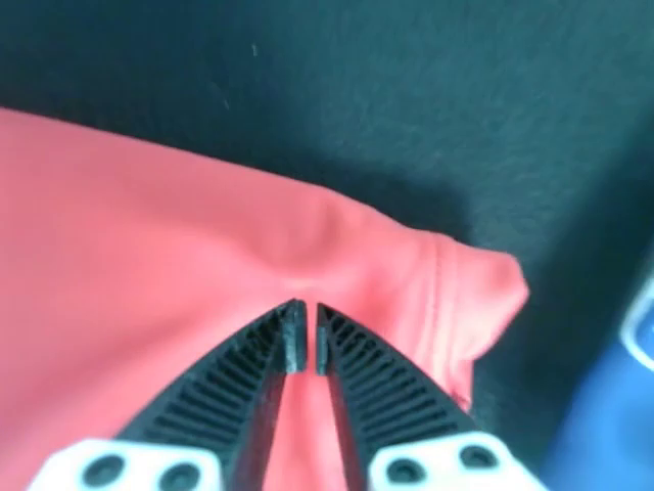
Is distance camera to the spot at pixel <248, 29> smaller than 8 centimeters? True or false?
false

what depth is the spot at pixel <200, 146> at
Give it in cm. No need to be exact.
15 centimeters, roughly.

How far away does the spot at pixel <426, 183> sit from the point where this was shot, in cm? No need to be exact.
Approximately 15 centimeters.

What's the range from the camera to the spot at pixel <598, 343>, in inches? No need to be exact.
Looks like 6 inches.

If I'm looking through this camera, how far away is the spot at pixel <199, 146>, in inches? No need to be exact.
6 inches or so.

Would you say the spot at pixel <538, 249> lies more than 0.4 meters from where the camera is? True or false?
false

